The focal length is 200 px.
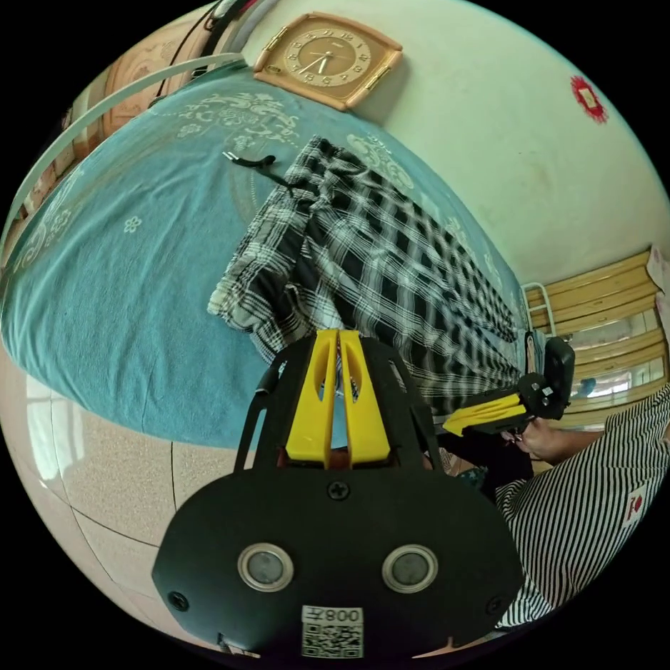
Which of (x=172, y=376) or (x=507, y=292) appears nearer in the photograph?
(x=172, y=376)

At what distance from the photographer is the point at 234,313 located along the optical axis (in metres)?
0.151

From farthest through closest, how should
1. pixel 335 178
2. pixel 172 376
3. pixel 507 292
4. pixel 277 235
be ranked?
pixel 507 292
pixel 335 178
pixel 277 235
pixel 172 376

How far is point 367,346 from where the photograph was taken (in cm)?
10.6

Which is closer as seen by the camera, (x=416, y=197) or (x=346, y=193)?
(x=346, y=193)

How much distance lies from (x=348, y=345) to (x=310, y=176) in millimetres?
278

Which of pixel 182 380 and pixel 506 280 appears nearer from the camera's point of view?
pixel 182 380

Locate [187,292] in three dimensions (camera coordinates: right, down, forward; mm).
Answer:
(-137, -40, 155)

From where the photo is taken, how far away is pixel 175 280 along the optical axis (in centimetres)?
15.0

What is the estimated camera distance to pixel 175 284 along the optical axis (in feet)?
0.490

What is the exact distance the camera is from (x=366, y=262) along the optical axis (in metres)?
0.281

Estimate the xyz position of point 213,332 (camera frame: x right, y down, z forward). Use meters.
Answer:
(-0.109, -0.003, 0.161)

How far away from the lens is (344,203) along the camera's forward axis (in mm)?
274

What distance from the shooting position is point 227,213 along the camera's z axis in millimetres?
187

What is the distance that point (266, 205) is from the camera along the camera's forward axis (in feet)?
0.688

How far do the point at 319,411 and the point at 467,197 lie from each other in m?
1.120

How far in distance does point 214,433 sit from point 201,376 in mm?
52

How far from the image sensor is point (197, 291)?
0.524ft

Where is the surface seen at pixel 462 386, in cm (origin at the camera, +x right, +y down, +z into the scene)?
(26.3, 10.4, 35.6)

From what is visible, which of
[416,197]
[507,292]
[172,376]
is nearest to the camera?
[172,376]

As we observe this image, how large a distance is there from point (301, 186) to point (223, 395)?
27.3cm

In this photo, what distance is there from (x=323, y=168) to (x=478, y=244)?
783 mm

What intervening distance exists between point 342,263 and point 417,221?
0.911 feet
